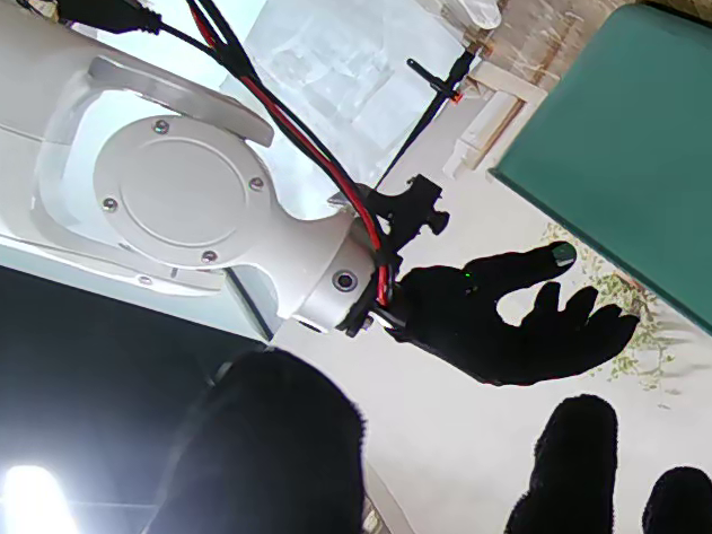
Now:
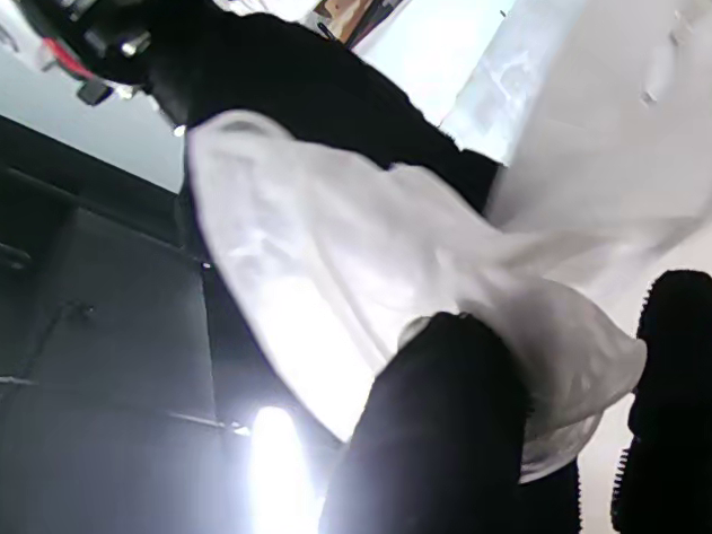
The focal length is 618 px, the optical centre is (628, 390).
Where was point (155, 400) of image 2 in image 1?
out of view
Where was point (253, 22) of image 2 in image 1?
out of view
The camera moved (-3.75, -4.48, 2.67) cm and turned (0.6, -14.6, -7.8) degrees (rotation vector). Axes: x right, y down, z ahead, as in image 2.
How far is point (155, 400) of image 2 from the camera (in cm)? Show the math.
In image 1: out of view, so can't triangulate
Depth ≈ 292.2 cm
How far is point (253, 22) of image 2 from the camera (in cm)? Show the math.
In image 1: out of view, so can't triangulate
Depth ≈ 19.4 cm
